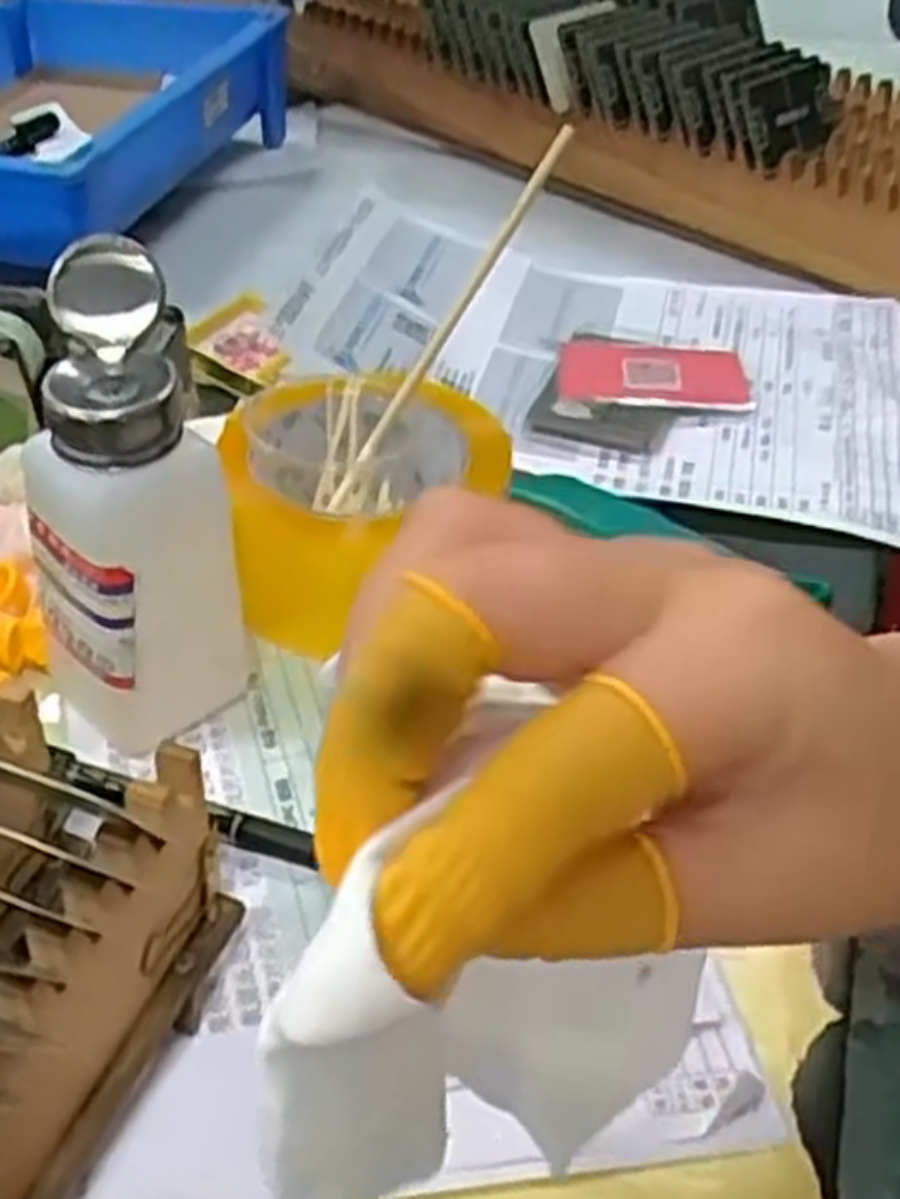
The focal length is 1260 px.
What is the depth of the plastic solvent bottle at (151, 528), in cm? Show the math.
Opposite edges: (79, 239), (161, 745)
True span ~ 16.1 cm
Span in the image = sqrt((161 - 79)**2 + (745 - 239)**2) = 513 px
Depth = focal length * true span / span in the image = 1260 * 16.1 / 513 = 39.5 cm
